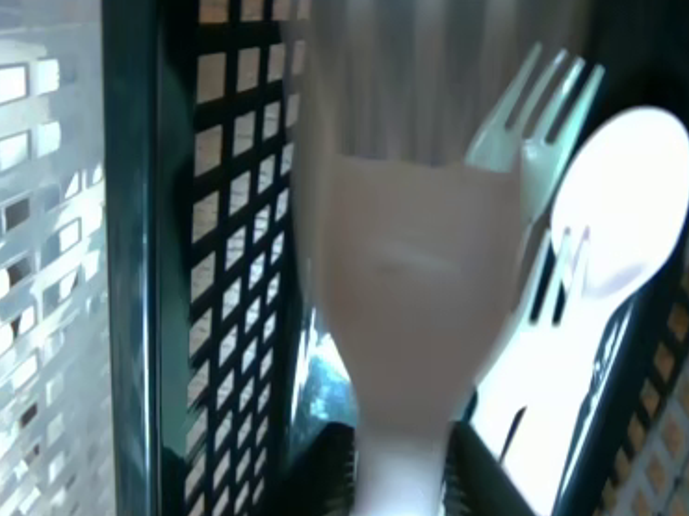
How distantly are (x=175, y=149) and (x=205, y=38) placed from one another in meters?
0.019

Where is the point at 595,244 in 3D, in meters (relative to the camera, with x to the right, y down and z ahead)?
(0.069, -0.004, 0.159)

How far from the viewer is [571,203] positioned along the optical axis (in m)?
0.156

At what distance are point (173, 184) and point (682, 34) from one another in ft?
0.412

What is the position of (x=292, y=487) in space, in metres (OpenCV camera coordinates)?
(-0.006, 0.028, 0.076)

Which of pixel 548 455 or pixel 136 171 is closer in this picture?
pixel 136 171

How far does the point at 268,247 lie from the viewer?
0.152m

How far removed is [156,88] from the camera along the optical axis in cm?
8.8

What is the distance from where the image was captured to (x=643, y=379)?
0.168 meters

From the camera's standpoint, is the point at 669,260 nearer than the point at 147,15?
No

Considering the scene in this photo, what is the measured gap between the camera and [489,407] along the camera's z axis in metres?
0.187

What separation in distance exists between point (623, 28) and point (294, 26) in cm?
8.0

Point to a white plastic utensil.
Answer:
(402, 270)

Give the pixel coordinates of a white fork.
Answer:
(543,117)

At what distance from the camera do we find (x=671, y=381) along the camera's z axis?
152 mm

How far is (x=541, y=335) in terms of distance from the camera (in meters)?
0.174

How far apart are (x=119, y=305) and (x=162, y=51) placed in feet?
0.137

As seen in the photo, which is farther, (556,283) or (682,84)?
(556,283)

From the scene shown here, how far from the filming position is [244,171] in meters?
0.125
